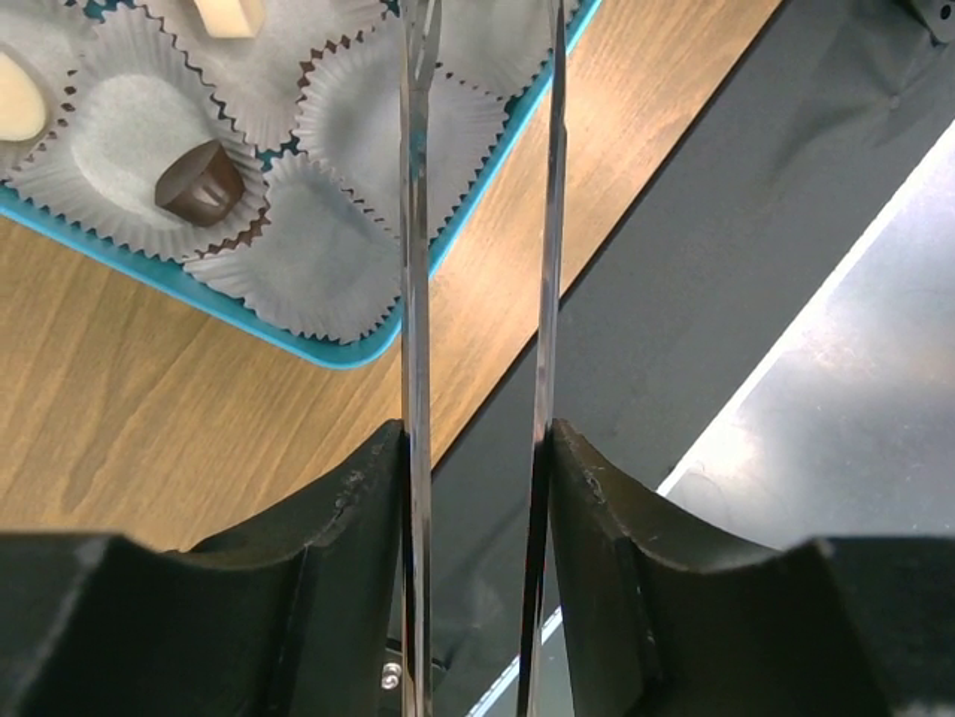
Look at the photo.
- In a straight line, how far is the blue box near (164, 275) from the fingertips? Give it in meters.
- 0.120 m
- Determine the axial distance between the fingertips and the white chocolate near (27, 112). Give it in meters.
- 0.107 m
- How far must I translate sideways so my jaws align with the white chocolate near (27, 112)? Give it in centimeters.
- left by 15.0 cm
